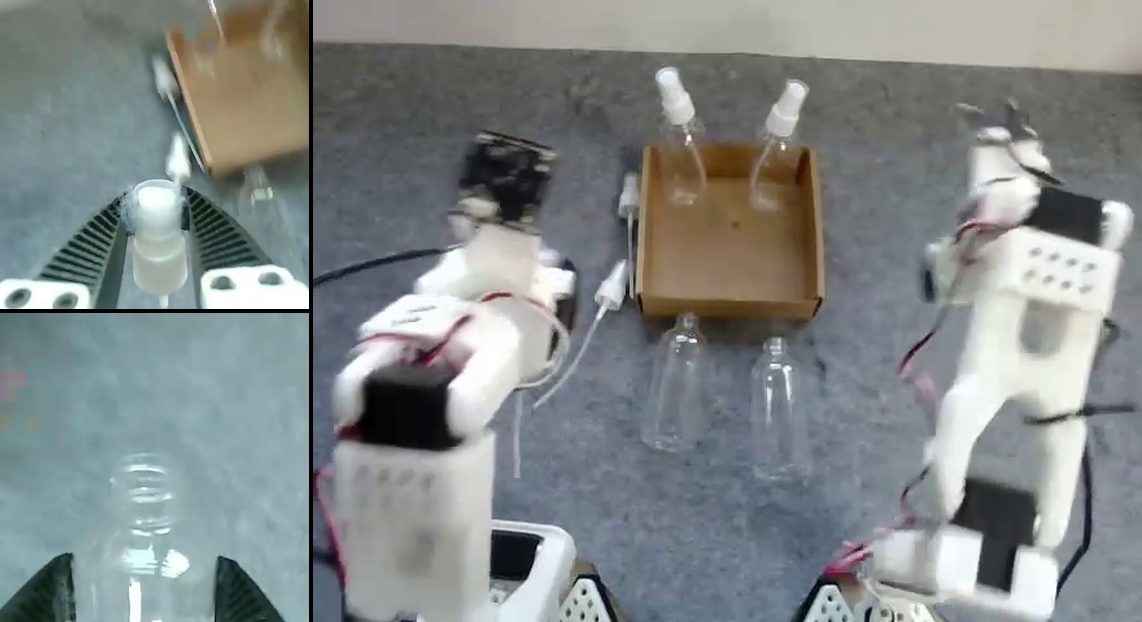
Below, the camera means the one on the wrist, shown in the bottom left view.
true distance the spot at [233, 377] to the spot at [179, 510] (metres) ... 0.077
depth at the spot at [141, 456] (metres) ... 0.234
camera range to the spot at [179, 510] (metres) ... 0.232
depth reading for the spot at [102, 574] (metres) ... 0.222
